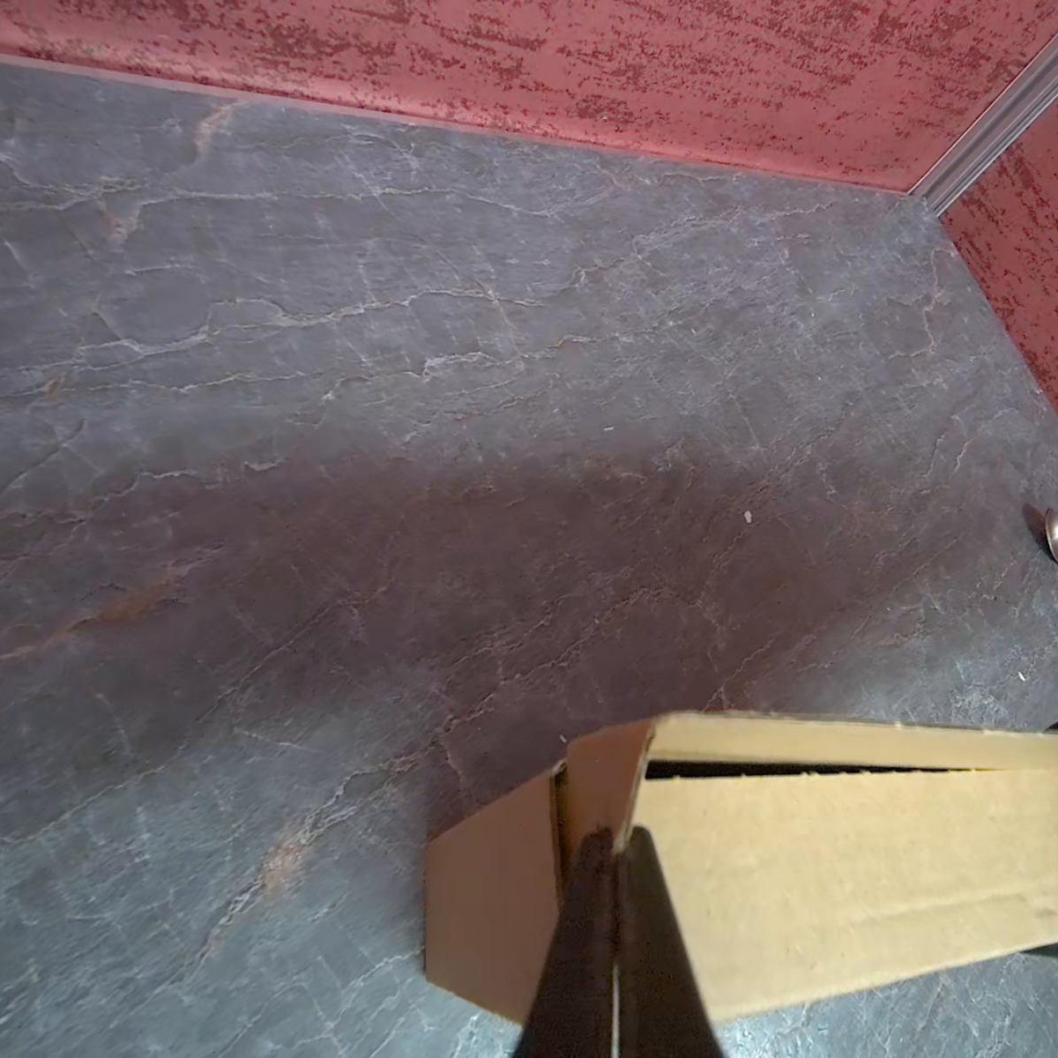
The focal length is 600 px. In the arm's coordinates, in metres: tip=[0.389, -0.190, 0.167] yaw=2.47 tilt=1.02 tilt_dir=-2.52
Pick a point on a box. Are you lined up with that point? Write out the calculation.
Box: at (871, 853)
Spot straight below the gripper: (519, 870)
Error right in the image: about 0.071 m
Error up in the image: about 0.003 m
Image right, in the arm's axes = (cos(yaw), sin(yaw)) = (cos(2.47), sin(2.47)) = (-0.783, 0.622)
Image up, in the arm's axes = (-sin(yaw), cos(yaw)) = (-0.622, -0.783)
Move = error right * image right + error up * image up = 0.071 * (-0.783, 0.622) + 0.003 * (-0.622, -0.783) = (-0.057, 0.042) m
Goal = tip + move = (0.389, -0.190) + (-0.057, 0.042) = (0.332, -0.148) m
Distance to move = sqrt((-0.057)^2 + 0.042^2) = 0.071 m
Lined up (within 0.02 m)? 0.071 >= 0.02, so no
